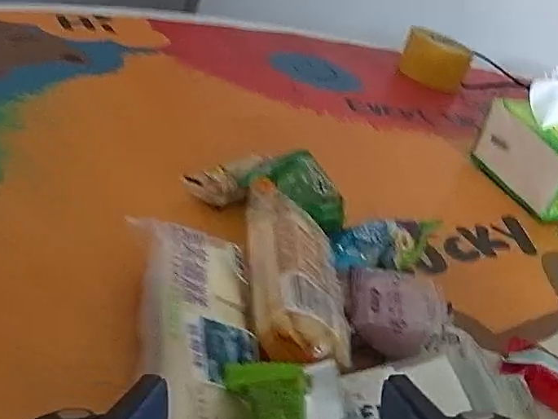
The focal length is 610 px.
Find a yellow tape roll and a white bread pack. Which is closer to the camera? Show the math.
Yellow tape roll: pixel (434, 71), depth: about 64.0 cm
White bread pack: pixel (194, 303), depth: about 21.2 cm
Depths: 21.2 < 64.0
Closer: white bread pack
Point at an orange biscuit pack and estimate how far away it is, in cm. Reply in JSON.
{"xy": [292, 291], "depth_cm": 22.4}
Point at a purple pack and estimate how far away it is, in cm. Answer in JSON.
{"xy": [393, 307], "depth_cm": 26.2}
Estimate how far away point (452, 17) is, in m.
1.10
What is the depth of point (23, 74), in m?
0.39
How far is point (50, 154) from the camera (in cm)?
32.1
